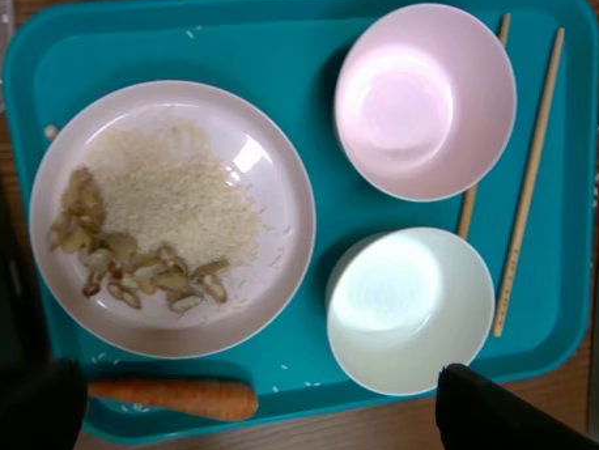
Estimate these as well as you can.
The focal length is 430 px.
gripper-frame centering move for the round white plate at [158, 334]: 7.5 centimeters to the left and 13.1 centimeters down
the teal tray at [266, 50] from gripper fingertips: 25.0 centimeters
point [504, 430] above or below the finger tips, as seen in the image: below
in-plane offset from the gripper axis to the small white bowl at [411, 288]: 11.6 centimeters to the right and 11.4 centimeters down
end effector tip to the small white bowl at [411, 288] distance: 26.3 centimeters
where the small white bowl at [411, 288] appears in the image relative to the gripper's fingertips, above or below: above
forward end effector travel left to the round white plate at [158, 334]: 17.2 centimeters
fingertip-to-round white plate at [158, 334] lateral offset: 7.5 centimeters to the left
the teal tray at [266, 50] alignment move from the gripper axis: 0.2 centimeters to the right and 5.5 centimeters up
